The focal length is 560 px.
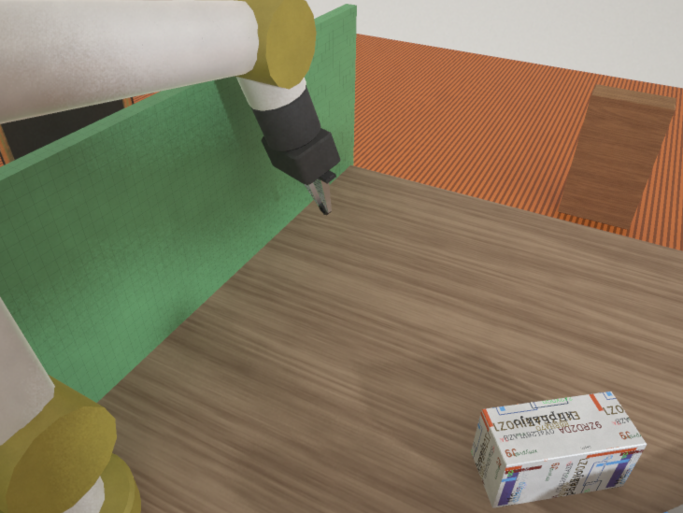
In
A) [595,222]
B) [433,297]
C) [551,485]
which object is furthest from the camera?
[595,222]

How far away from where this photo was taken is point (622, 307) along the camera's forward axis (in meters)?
0.769

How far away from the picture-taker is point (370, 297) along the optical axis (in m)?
0.783

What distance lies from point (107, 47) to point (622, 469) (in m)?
0.576

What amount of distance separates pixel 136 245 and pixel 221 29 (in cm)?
25.7

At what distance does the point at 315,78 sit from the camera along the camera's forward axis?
0.867 meters

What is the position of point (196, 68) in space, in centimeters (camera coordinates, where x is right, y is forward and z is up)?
(-12.3, 47.8, 16.0)

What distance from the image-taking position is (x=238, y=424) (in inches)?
24.31

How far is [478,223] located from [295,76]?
0.450m

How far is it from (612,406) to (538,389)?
0.378 feet

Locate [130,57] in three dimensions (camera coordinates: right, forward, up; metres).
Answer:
(-0.151, 0.402, 0.142)

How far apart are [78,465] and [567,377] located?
1.745ft

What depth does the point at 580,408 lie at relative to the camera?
546mm

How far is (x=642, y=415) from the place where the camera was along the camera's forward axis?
628mm

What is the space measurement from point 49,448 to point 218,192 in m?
0.395

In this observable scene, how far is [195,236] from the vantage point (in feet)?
2.342

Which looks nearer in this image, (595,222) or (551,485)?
(551,485)

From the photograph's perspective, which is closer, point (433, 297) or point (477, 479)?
point (477, 479)

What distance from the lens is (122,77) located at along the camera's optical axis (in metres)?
0.404

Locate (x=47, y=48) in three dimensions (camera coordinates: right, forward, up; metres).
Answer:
(-0.178, 0.343, 0.126)

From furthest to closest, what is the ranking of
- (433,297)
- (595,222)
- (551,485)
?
(595,222) → (433,297) → (551,485)

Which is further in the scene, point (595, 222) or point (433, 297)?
point (595, 222)

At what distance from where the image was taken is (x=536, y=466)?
0.506 meters
